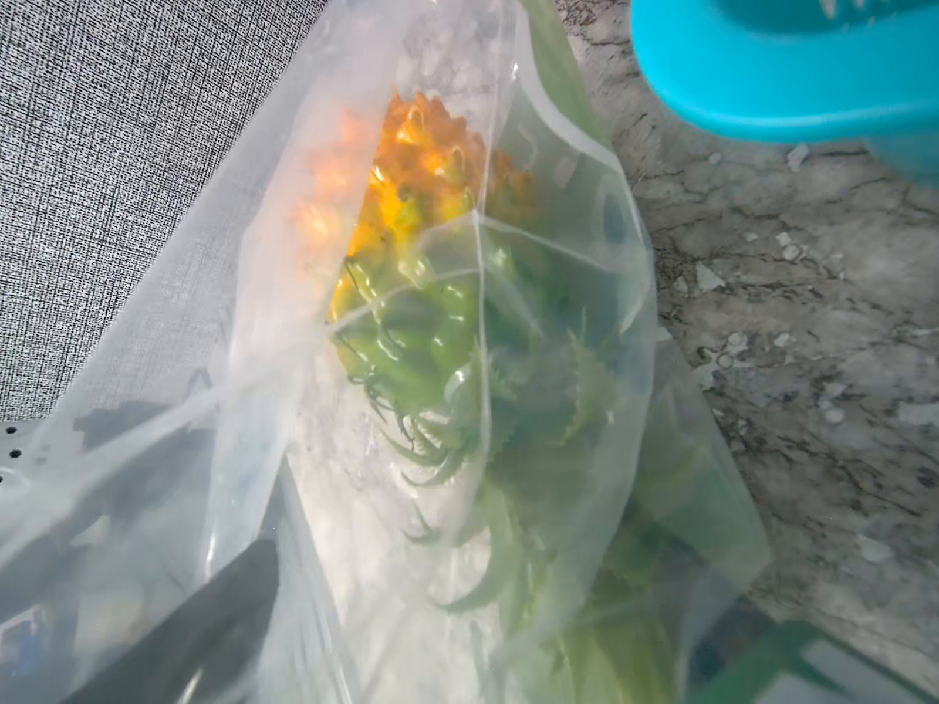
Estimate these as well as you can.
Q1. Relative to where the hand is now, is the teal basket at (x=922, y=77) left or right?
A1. Right.

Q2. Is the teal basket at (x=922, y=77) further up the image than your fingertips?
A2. Yes.

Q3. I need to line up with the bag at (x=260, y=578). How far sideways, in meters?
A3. 0.048m left.

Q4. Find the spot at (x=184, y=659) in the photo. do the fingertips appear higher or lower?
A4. Higher.

